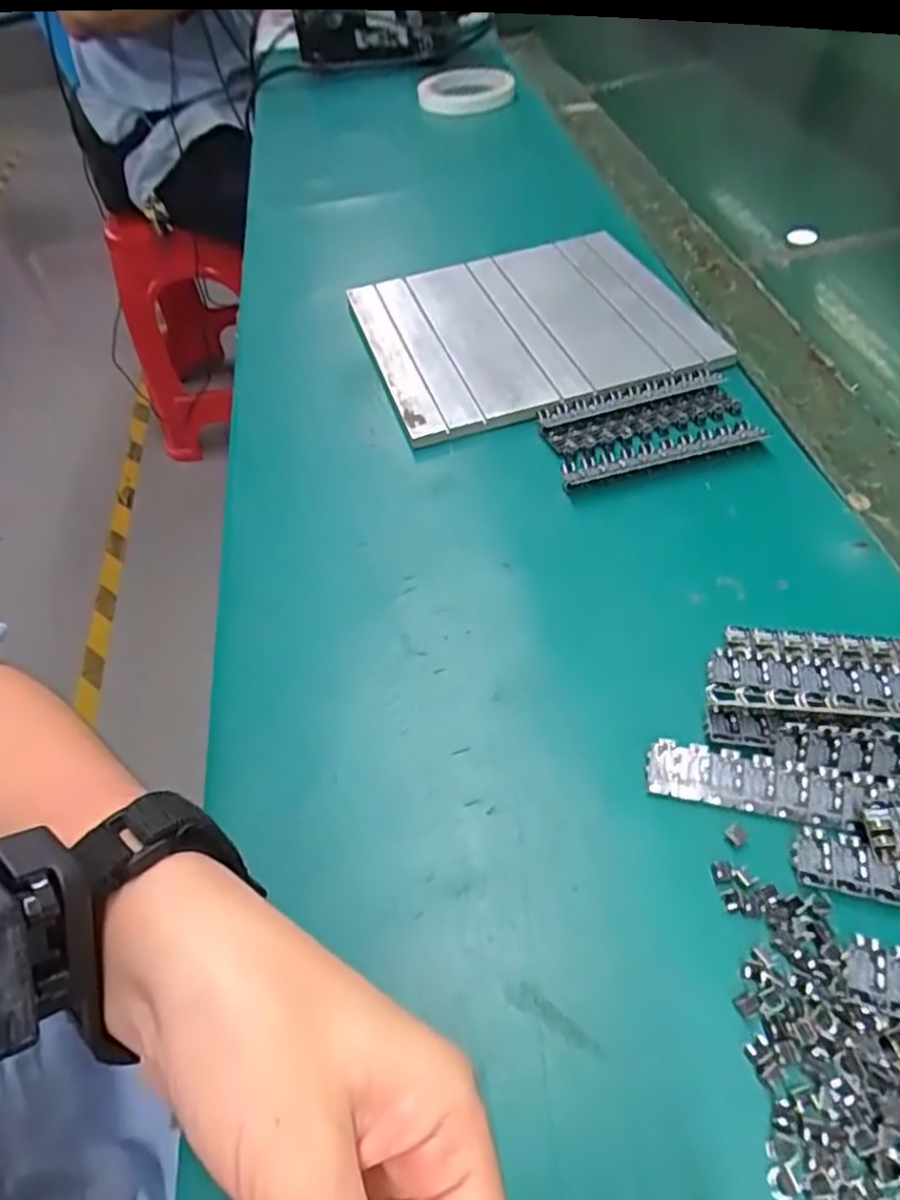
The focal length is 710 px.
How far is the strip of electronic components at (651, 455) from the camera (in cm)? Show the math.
Opposite edges: (561, 478), (763, 429)
True size ≈ 11.0 cm
Size in the image = √((763 − 561)² + (478 − 429)²) = 208 px
Distance from the camera = focal length × true size ÷ size in the image = 710 × 11.0 ÷ 208 = 37.5 cm
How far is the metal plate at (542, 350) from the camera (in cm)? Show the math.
Opposite edges: (380, 378), (685, 301)
True size ≈ 20.3 cm
Size in the image = √((685 − 380)² + (378 − 301)²) = 315 px
Distance from the camera = focal length × true size ÷ size in the image = 710 × 20.3 ÷ 315 = 45.8 cm
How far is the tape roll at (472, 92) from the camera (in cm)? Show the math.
Opposite edges: (417, 97), (515, 85)
True size ≈ 11.1 cm
Size in the image = √((515 − 417)² + (97 − 85)²) = 99 px
Distance from the camera = focal length × true size ÷ size in the image = 710 × 11.1 ÷ 99 = 79.6 cm
